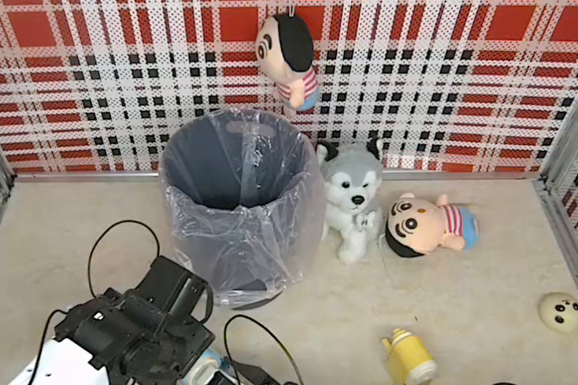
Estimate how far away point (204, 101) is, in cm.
115.9
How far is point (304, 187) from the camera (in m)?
0.835
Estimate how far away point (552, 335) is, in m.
0.993
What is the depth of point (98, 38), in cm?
102.8
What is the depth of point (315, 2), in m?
0.987
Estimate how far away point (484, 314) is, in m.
1.026
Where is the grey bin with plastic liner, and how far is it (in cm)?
(243, 190), 99.0 cm
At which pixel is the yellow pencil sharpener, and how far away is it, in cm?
(412, 364), 88.2 cm
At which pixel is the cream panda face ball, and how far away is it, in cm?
(560, 313), 98.0 cm
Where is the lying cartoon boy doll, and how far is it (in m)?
(416, 227), 1.042 m
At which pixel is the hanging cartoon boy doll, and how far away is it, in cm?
(287, 47), 92.1 cm
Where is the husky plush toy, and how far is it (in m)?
(353, 174), 0.970 m
